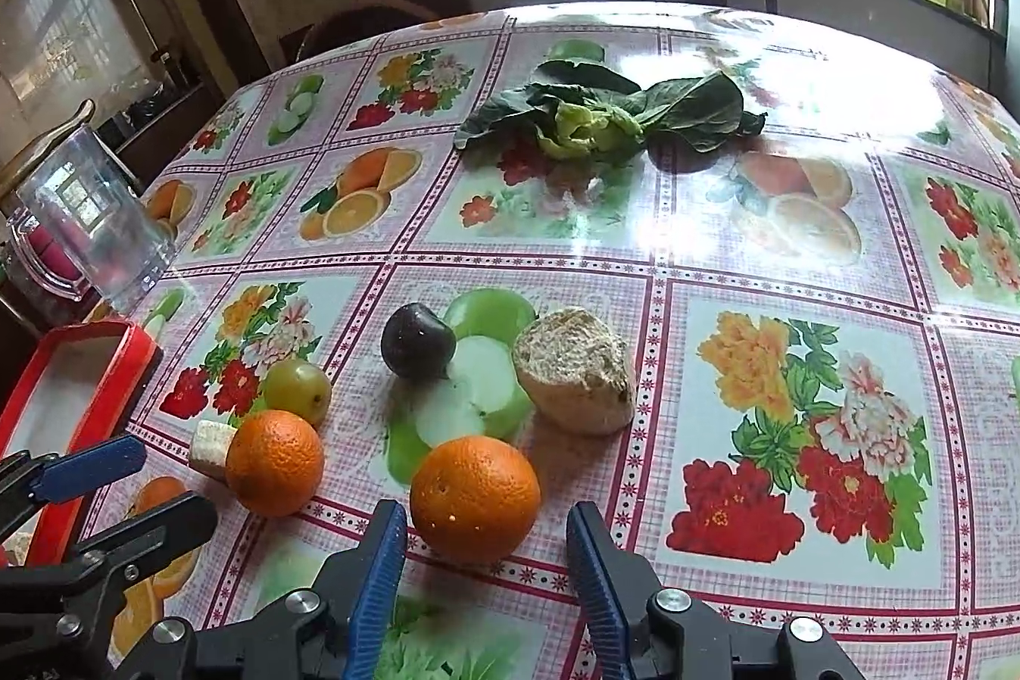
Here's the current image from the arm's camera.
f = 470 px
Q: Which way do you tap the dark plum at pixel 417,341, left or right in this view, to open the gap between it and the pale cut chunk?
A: Right.
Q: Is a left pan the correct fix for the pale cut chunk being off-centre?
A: Yes.
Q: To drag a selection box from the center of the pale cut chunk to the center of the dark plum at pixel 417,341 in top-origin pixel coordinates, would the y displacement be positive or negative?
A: Negative.
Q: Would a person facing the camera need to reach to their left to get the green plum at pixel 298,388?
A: No.
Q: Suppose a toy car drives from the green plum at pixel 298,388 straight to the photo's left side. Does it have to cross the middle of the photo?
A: No.
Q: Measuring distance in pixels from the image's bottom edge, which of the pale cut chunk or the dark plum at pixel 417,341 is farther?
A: The dark plum.
